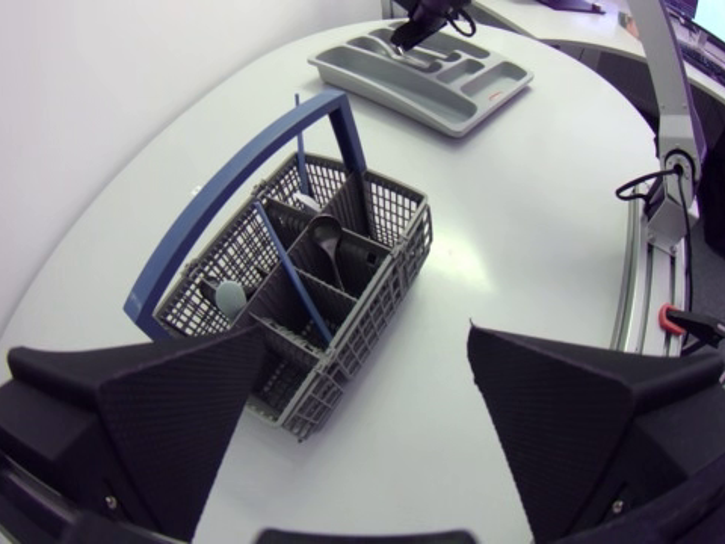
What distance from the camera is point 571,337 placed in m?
0.318

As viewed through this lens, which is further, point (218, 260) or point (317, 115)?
point (218, 260)

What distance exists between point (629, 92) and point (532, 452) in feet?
7.501

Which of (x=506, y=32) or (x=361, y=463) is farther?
(x=506, y=32)

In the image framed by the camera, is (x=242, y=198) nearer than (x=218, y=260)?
No

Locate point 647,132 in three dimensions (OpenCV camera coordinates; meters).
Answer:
(0.571, -0.265, 0.463)

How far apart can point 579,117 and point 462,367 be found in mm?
513

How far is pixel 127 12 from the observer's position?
40.5cm

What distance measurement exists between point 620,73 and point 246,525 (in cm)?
238.8

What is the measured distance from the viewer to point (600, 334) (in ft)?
1.024

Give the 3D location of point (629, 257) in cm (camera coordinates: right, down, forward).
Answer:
(33.6, -1.1, 33.7)

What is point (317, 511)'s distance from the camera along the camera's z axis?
0.873ft

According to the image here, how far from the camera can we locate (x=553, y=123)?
0.488 meters

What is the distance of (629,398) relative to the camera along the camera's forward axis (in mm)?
39

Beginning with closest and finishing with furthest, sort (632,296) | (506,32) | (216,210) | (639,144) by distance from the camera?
(216,210)
(632,296)
(639,144)
(506,32)

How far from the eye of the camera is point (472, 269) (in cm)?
37.4

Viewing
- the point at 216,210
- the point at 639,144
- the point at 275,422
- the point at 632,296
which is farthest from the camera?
the point at 639,144

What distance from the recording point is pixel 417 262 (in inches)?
12.50

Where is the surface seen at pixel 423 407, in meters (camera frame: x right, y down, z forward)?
(0.058, 0.131, 0.308)

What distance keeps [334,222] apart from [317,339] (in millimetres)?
134

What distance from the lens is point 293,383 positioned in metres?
0.328

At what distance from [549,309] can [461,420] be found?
155 millimetres

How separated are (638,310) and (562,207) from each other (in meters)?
0.179
